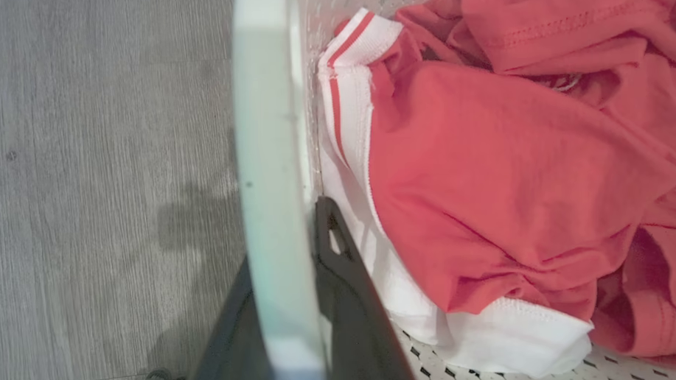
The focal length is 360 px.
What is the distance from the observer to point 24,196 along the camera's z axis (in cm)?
33.6

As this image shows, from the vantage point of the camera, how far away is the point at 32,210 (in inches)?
13.33

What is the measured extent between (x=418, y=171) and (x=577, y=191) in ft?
0.234

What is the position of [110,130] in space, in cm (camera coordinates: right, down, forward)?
(-22.8, -5.9, 34.6)

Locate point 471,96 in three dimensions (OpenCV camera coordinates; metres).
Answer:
(0.058, -0.041, 0.159)

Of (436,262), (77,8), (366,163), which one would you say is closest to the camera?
(366,163)

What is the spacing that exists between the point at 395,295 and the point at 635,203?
0.368ft

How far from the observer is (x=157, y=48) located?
350 mm

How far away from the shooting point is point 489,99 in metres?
0.160

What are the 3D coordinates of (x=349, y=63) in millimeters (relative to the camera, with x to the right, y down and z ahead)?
(5, -58, 162)

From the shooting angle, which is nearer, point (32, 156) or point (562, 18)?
point (562, 18)

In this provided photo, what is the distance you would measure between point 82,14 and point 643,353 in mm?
507

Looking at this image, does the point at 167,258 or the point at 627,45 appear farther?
the point at 167,258

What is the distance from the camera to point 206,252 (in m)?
0.368

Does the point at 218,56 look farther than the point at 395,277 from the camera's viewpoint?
Yes

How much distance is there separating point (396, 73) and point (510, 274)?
10.9 cm

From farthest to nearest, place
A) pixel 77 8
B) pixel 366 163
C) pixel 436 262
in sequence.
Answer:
pixel 77 8
pixel 436 262
pixel 366 163

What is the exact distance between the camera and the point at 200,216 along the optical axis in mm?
365

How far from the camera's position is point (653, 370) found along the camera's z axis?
0.188 metres

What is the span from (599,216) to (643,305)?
0.190 ft

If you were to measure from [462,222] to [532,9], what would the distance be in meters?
0.095

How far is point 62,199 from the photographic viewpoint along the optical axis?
342mm

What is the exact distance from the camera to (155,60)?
350mm
